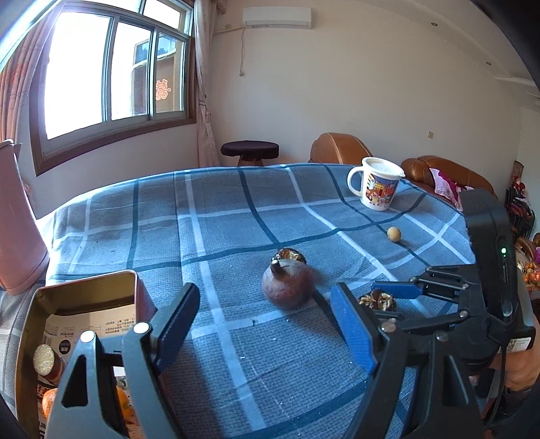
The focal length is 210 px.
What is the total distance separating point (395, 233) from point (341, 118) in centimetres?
228.9

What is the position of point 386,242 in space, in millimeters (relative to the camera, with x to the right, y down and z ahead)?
(206, 19, 304)

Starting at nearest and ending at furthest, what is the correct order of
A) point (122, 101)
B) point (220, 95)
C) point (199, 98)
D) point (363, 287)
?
point (363, 287)
point (122, 101)
point (199, 98)
point (220, 95)

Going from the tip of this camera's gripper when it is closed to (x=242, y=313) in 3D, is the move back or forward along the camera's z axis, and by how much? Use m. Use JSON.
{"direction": "forward", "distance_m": 0.057}

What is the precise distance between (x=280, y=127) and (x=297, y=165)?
208.6 centimetres

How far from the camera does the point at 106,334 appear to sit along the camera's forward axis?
14.1 cm

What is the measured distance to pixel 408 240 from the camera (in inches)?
12.29

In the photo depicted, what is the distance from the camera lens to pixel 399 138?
6.545ft

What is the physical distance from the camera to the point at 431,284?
0.143 m

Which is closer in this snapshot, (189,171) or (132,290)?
(132,290)

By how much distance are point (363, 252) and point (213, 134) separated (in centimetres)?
253.7

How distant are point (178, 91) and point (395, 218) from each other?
7.575 feet

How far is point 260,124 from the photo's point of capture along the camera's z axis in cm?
223.5

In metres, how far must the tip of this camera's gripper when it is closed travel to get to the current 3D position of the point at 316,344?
0.087

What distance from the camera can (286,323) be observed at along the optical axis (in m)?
0.181

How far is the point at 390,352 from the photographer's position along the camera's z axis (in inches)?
2.26

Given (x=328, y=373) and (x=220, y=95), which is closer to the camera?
(x=328, y=373)

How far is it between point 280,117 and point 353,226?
7.373ft

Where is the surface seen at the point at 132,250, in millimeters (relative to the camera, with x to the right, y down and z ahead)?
(-190, 28, 255)

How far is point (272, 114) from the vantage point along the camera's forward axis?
7.061ft

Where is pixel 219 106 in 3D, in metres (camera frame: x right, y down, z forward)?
(-0.540, -1.516, 2.154)

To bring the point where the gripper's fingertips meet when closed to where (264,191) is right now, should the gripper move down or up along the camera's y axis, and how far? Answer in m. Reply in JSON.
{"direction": "up", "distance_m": 0.110}

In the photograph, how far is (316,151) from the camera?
1764mm

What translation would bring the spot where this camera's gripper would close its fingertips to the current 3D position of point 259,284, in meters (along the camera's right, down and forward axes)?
(-0.005, 0.024, 0.092)

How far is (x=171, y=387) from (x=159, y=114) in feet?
6.554

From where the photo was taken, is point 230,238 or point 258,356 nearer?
point 258,356

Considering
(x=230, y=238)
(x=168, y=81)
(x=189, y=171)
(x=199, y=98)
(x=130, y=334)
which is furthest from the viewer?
(x=199, y=98)
